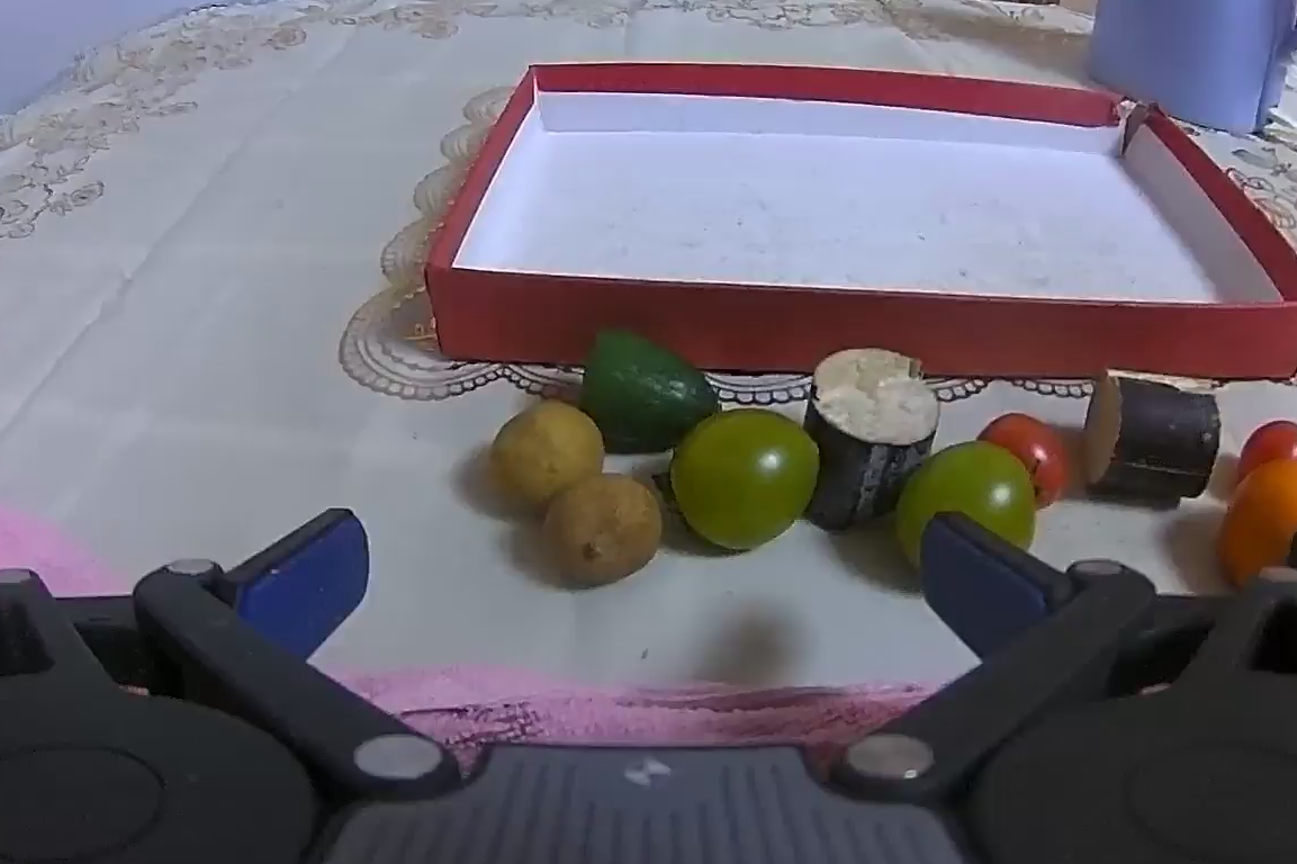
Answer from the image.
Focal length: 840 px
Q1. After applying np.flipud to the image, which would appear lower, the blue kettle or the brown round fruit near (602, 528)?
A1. the blue kettle

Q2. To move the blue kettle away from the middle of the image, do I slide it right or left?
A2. right

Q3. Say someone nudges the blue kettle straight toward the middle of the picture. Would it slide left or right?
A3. left

